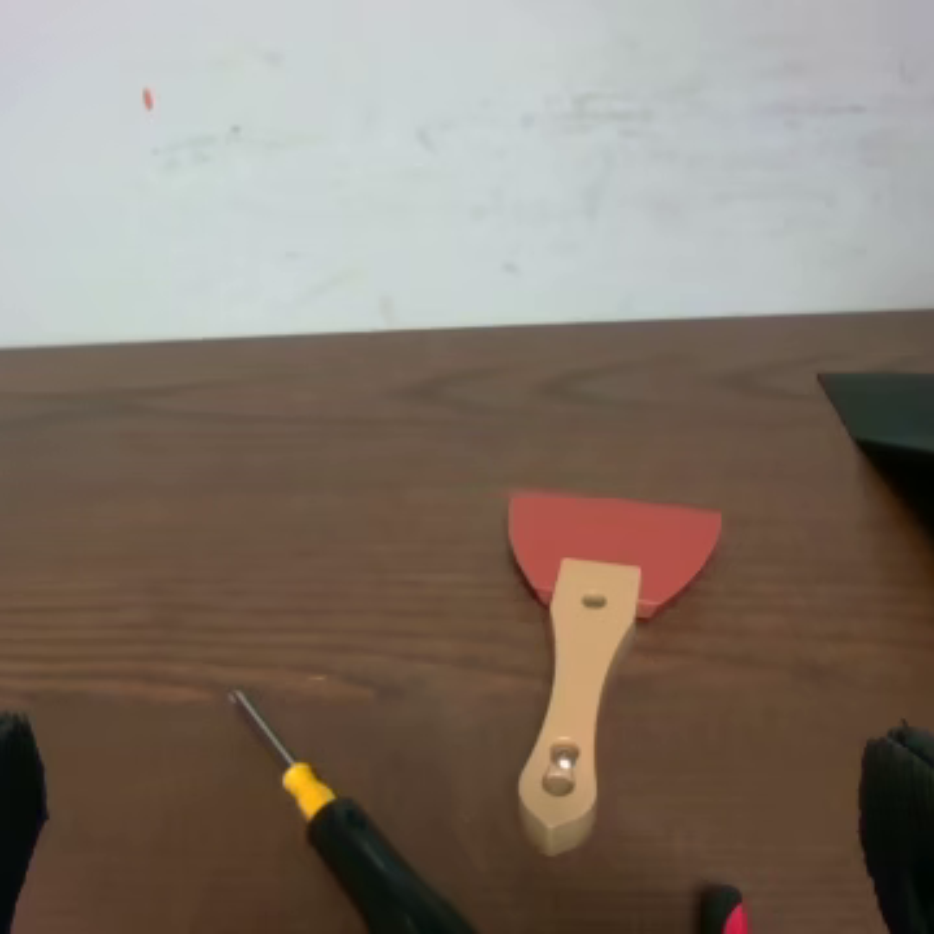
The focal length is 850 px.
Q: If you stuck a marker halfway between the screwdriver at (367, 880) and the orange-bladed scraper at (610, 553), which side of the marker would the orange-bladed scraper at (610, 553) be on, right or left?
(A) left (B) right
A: (B)
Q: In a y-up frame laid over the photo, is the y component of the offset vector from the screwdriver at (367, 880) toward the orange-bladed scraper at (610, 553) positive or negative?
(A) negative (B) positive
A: (B)
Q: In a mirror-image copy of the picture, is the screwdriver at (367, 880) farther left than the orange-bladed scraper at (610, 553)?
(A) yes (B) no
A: (B)
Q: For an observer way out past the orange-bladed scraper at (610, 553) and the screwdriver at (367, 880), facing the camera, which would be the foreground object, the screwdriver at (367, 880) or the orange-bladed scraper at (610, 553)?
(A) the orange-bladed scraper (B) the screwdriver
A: (A)
